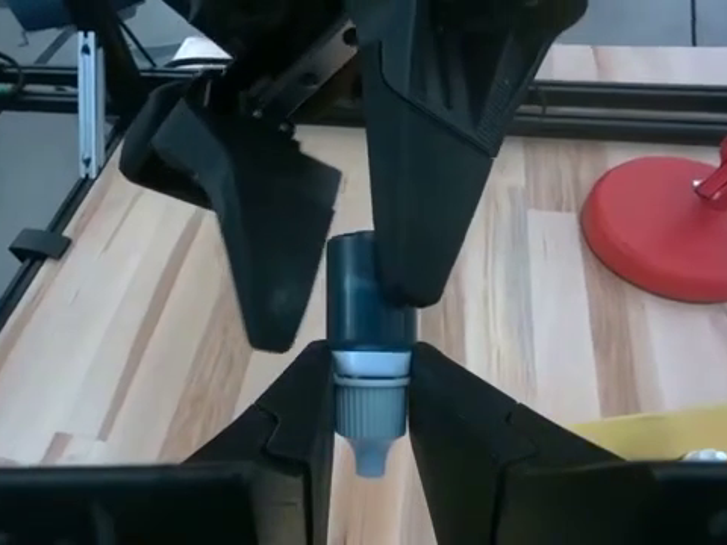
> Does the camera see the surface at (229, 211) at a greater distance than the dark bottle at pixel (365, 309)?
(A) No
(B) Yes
B
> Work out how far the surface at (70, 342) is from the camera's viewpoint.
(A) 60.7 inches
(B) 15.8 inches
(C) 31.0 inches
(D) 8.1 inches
B
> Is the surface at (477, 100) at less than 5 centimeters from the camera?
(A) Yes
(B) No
B
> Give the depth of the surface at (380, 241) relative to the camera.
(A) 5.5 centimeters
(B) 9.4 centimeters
B
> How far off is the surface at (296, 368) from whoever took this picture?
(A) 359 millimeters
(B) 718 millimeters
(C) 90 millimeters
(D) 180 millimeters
C
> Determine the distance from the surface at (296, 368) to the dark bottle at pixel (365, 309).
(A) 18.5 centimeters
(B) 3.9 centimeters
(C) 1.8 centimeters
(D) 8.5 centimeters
C
